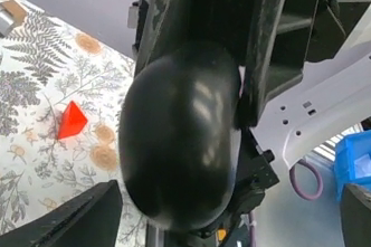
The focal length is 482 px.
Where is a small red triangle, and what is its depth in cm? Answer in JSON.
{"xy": [73, 121], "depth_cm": 55.7}
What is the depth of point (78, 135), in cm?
57.9
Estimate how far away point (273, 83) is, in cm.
18.2
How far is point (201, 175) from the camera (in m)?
0.097
